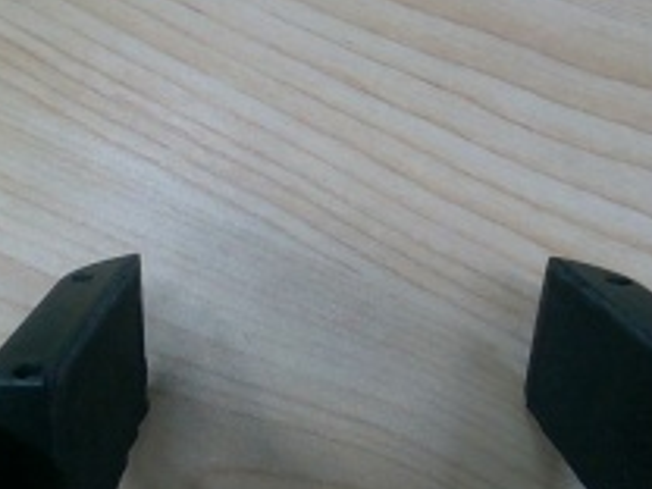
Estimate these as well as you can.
> Between point [277, 402] and point [45, 161], which is at greater depth? Answer in a sentence.
Of point [277, 402] and point [45, 161], the more distant from the viewpoint is point [45, 161].
> What is the distance between the camera and point [42, 23]? Answer in a sentence.
The estimated depth of point [42, 23] from the camera is 5.8 inches.
> Which is the far one, point [302, 362] or point [355, 10]? Answer in a sentence.
Between point [302, 362] and point [355, 10], the more distant from the lens is point [355, 10].
